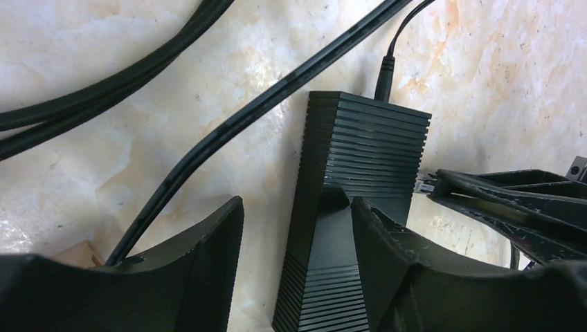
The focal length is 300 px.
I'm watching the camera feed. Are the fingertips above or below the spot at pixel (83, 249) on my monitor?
above

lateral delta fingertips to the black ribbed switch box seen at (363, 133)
32 mm to the right

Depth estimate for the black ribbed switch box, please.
roughly 149 mm

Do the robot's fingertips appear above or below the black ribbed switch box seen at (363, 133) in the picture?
below

